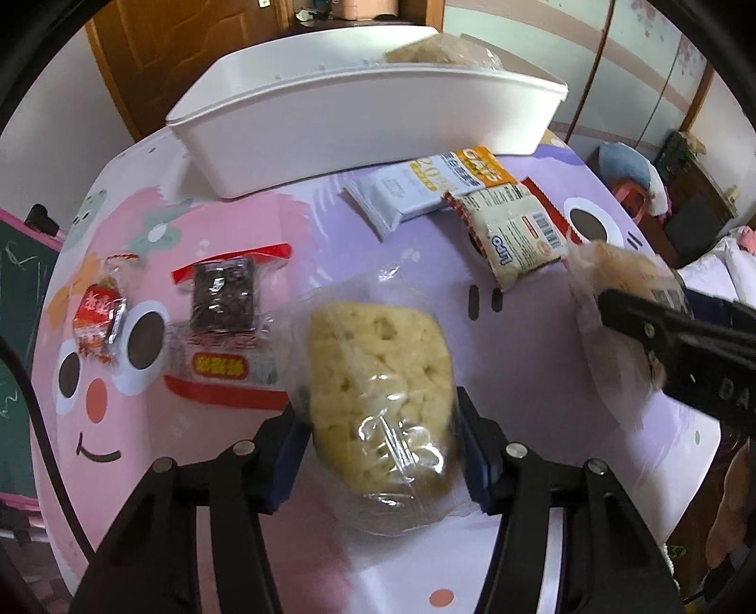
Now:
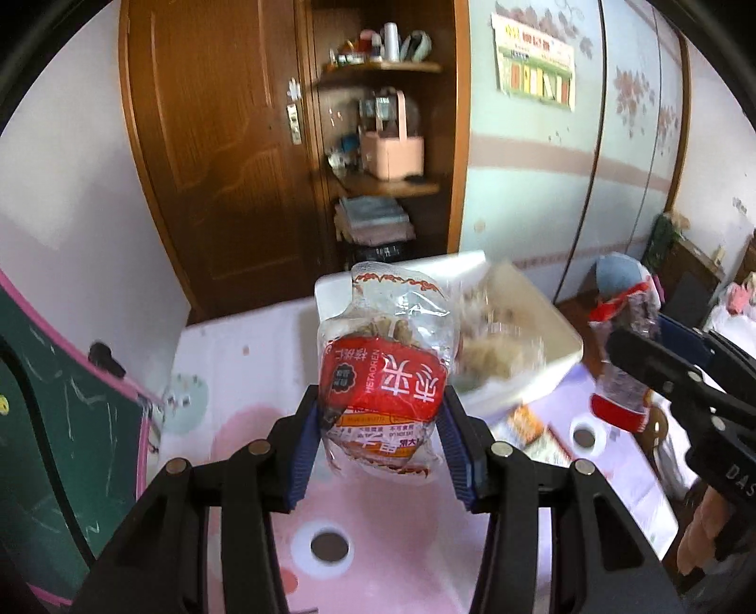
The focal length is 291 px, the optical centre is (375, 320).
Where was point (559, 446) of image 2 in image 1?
[545, 206]
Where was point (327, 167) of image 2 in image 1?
[296, 23]
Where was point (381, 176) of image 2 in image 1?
[349, 17]
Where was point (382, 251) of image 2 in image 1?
hidden
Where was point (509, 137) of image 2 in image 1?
out of view
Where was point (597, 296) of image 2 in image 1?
hidden
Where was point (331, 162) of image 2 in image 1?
[300, 16]
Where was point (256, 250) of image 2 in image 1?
hidden
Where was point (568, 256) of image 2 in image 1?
[568, 128]
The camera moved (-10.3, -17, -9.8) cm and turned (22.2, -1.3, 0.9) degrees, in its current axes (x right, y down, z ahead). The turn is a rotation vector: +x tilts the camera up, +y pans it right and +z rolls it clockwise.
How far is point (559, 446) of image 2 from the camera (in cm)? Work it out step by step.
In image 1: (545, 206)
Lens distortion: too large to triangulate
Depth ≈ 28.3 cm
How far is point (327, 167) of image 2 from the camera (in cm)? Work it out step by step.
In image 1: (296, 23)
Lens distortion: too large to triangulate
Depth ≈ 126.0 cm
